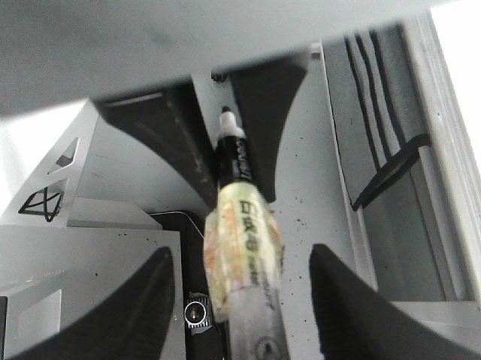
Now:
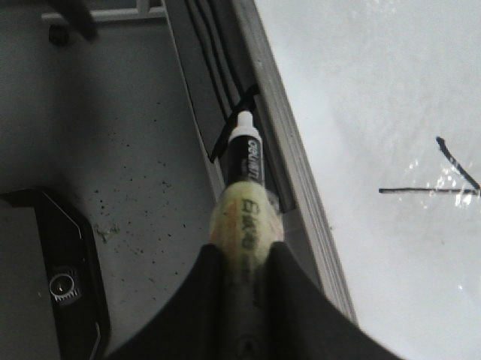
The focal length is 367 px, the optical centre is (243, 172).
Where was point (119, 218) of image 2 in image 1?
hidden
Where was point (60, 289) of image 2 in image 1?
[193, 316]
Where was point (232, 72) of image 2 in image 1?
[393, 118]
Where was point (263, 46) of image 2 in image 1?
[447, 96]
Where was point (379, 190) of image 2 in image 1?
out of view
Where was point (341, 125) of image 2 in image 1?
out of view
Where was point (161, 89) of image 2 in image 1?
[305, 125]
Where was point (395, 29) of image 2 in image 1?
out of view
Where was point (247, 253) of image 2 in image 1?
moved
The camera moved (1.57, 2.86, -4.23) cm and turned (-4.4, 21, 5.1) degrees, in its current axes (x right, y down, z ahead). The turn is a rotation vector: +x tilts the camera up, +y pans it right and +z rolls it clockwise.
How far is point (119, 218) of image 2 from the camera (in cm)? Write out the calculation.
In image 1: hidden, so can't triangulate
Depth by eye ≈ 103.6 cm
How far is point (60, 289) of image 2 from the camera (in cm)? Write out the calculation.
In image 1: (193, 316)
Lens distortion: small
Without the rotation = (193, 316) rotated by (4.4, -21, -5.1) degrees = (60, 310)
Shift in y = 310 − 289 = 21 px
Pixels from centre = 310 − 172 = 138 px
Depth = (focal length × move down − pixels from centre × move ahead) ÷ shift = (367 × 2.86 − 138 × (-4.23)) ÷ 21 = (1049.62 − (-583.74)) ÷ 21 = 1633.36 ÷ 21 = 77.8 cm
